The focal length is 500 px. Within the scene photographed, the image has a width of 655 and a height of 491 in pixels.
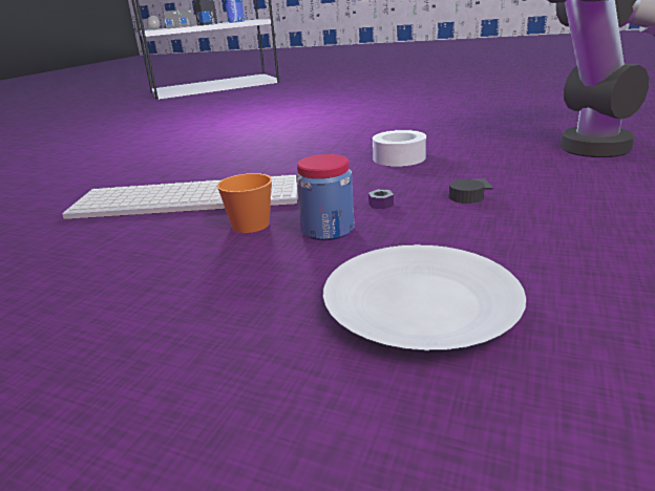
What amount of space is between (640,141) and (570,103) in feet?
0.632

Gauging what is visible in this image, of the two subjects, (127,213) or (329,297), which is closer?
(329,297)

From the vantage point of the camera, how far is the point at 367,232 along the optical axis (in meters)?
0.778

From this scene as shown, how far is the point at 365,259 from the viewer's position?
657 mm

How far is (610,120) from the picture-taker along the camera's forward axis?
3.318 feet

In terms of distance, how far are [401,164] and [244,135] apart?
0.547 meters

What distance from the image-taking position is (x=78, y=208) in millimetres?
919

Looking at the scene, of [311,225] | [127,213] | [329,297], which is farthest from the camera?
[127,213]

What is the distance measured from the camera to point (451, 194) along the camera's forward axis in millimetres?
867

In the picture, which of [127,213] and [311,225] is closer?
[311,225]

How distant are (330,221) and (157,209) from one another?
35.6 centimetres

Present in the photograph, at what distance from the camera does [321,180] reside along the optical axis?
28.21 inches

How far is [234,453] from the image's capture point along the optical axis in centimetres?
41.1

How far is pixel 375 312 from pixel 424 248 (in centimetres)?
14.2

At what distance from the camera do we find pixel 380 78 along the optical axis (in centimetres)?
221.1

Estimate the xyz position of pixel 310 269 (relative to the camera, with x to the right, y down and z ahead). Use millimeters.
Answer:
(-24, 32, 684)

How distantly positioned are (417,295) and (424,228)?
20.2 cm

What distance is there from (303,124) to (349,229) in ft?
2.654

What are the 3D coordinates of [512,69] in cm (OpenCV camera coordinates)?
(78.2, -74.4, 214.1)

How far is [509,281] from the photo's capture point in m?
0.584

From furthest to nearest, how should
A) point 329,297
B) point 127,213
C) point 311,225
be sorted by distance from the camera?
point 127,213 → point 311,225 → point 329,297

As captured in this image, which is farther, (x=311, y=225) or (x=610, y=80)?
(x=610, y=80)

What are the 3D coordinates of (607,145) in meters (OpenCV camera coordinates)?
(0.551, -0.198, 1.006)
